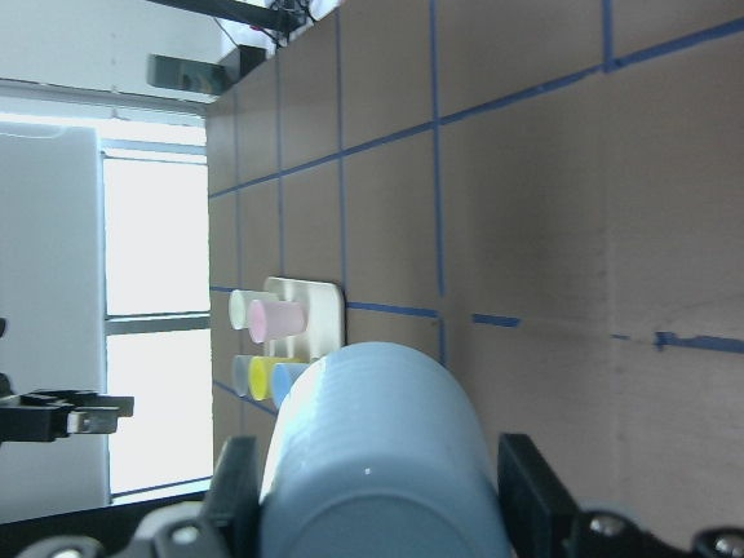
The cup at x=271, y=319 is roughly 6.5 cm across.
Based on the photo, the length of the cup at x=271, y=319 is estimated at 10.4 cm.
